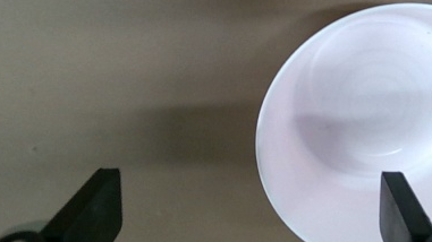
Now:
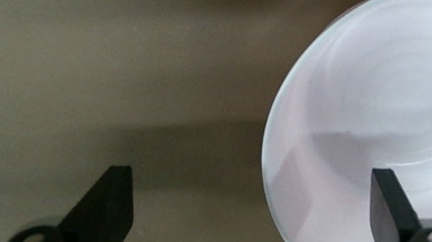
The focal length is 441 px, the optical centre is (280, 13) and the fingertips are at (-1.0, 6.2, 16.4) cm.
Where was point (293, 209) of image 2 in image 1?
[282, 186]
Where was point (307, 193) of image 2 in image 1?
[294, 174]
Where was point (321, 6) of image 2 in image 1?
[304, 22]
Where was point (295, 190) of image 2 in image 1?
[284, 171]
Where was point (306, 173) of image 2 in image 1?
[293, 158]
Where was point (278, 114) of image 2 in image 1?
[268, 108]
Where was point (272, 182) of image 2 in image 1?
[264, 162]
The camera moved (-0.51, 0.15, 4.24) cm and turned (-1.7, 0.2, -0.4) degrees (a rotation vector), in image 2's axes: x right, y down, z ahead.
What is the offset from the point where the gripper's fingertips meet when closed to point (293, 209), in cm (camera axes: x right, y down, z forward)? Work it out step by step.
Same point in image 1: (282, 186)
Lens distortion: small
Corrected for the turn = (282, 186) rotated by (1.7, -0.2, 0.4) degrees = (279, 171)
Parallax in y = 171 - 209 = -38 px
Pixels from centre = 171 - 13 = 158 px
Depth = (focal length * move down - pixels from centre * move ahead) / parallax = (441 * 0.15 - 158 * 4.24) / (-38) = (66.15 - 669.92) / (-38) = -603.77 / (-38) = 15.9 cm
Right of the camera = (x - centre x) * depth / focal length = (293 - 280) * 15.9 / 441 = 0.5 cm
Down from the camera = (y - centre y) * depth / focal length = (209 - 13) * 15.9 / 441 = 7.1 cm
From the fingertips = (right, down, depth) - fingertips = (0.5, 7.1, 15.9) - (-1.0, 6.2, 16.4) = (1.5, 0.9, -0.5) cm
Would the fingertips close on that exact spot? yes
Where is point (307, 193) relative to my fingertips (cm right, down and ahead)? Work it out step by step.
Same point in image 1: (294, 174)
Lens distortion: small
Corrected for the turn = (294, 174) rotated by (1.7, -0.2, 0.4) degrees = (291, 159)
Parallax in y = 159 - 193 = -34 px
Pixels from centre = 159 - 13 = 146 px
Depth = (focal length * move down - pixels from centre * move ahead) / parallax = (441 * 0.15 - 146 * 4.24) / (-34) = (66.15 - 619.04) / (-34) = -552.89 / (-34) = 16.3 cm
Right of the camera = (x - centre x) * depth / focal length = (307 - 280) * 16.3 / 441 = 1.0 cm
Down from the camera = (y - centre y) * depth / focal length = (193 - 13) * 16.3 / 441 = 6.7 cm
From the fingertips = (right, down, depth) - fingertips = (1.0, 6.7, 16.3) - (-1.0, 6.2, 16.4) = (2.0, 0.5, -0.1) cm
Would the fingertips close on that exact spot? maybe
